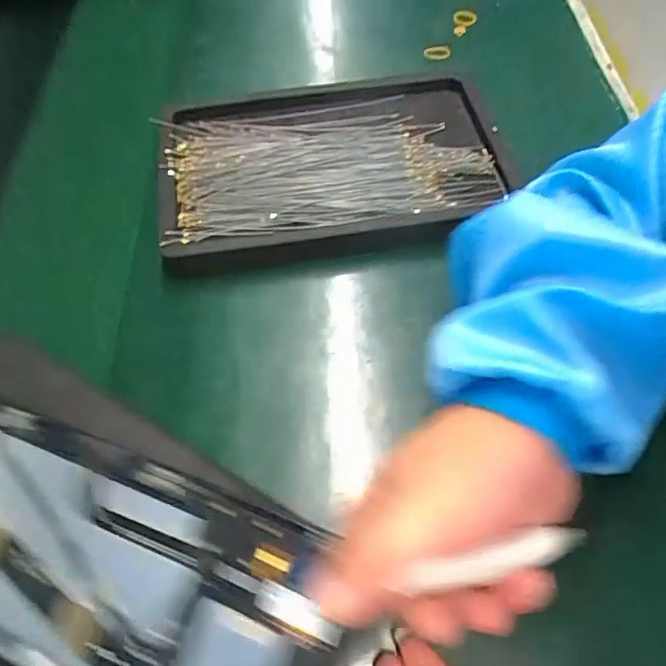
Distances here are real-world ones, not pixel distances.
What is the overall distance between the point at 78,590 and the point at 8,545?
0.042m

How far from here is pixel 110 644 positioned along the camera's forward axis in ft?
0.670

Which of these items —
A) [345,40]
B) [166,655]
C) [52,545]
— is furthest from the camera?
[345,40]

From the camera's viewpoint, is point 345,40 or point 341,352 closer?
point 341,352

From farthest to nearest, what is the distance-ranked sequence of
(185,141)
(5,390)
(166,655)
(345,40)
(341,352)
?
(345,40)
(185,141)
(341,352)
(5,390)
(166,655)

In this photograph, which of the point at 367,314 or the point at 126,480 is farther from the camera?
the point at 367,314

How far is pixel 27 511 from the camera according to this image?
236mm

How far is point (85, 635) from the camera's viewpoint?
0.207 meters

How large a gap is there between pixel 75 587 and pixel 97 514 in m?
0.029

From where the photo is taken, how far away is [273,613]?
193 mm

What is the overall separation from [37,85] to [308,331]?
663mm

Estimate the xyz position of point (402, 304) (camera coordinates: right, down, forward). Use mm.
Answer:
(45, -18, 341)

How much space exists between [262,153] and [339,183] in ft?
0.212

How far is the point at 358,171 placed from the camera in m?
0.375

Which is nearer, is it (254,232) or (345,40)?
(254,232)

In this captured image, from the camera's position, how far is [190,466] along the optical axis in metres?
0.232

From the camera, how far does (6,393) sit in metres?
0.272

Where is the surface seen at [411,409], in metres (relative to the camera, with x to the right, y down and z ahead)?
(0.045, 0.044, 0.303)

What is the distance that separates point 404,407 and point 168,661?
0.551 feet

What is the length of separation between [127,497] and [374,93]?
1.133 ft

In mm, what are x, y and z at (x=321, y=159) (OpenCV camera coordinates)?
(-8, -125, 382)

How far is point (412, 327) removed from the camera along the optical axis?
13.05 inches

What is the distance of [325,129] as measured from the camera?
41.0 cm
